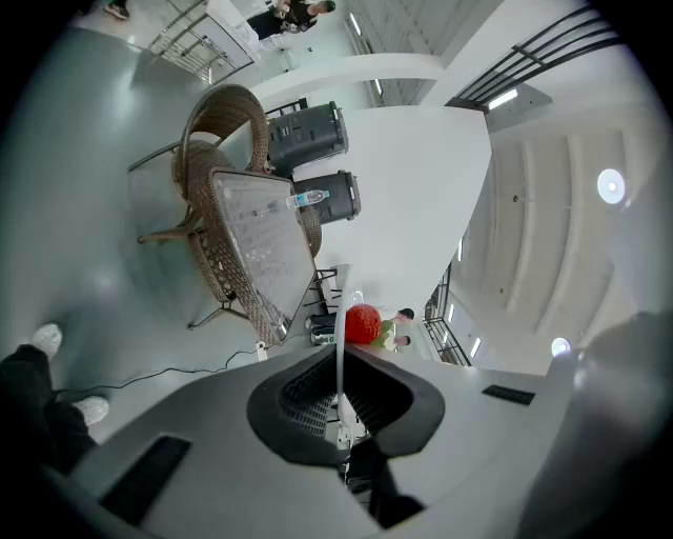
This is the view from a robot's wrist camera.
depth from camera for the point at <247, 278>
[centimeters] 42.1 centimeters
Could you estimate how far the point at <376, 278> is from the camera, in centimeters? 296.2 centimeters
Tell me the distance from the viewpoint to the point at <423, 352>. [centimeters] 393.9 centimeters
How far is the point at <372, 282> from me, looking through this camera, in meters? 3.009 meters
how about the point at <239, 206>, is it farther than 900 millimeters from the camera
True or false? False
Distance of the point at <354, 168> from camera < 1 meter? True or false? False
